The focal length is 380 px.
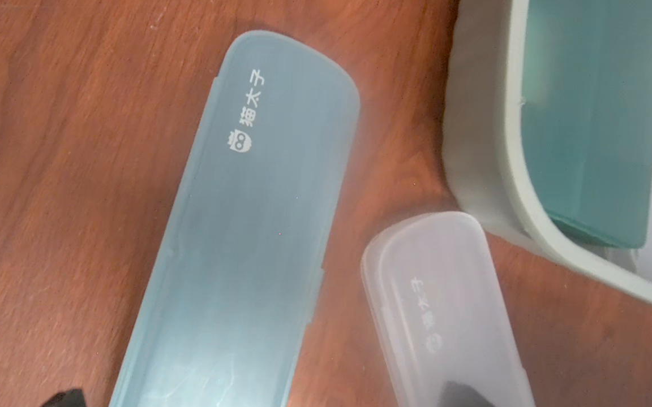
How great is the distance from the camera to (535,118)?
0.23 metres

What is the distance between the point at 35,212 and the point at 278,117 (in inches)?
4.50

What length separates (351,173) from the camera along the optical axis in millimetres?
214

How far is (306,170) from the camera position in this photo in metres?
0.19

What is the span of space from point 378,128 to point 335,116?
0.123 feet

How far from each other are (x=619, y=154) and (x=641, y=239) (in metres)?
0.05

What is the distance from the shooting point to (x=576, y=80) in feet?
0.82

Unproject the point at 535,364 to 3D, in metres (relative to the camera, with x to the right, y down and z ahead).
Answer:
(0.128, 0.094, 0.267)

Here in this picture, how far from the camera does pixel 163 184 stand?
0.17 m

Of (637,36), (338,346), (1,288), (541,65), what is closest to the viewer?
(1,288)

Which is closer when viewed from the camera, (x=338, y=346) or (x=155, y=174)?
(x=155, y=174)

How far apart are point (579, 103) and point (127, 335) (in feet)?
0.91

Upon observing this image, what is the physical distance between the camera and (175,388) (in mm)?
159

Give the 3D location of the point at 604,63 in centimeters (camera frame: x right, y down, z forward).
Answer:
(17.0, -8.3, 26.3)

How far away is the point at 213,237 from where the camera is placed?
0.551 ft

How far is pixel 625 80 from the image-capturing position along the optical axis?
272 mm

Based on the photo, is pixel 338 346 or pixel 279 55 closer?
pixel 279 55

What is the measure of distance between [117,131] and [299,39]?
0.10 metres

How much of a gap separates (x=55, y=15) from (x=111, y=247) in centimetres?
10.2

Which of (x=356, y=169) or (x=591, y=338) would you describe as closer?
(x=356, y=169)

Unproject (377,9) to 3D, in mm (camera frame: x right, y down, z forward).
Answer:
(28, -107, 225)

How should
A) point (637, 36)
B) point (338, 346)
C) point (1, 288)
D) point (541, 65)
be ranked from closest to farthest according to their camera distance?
1. point (1, 288)
2. point (338, 346)
3. point (541, 65)
4. point (637, 36)

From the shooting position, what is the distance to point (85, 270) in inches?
6.06
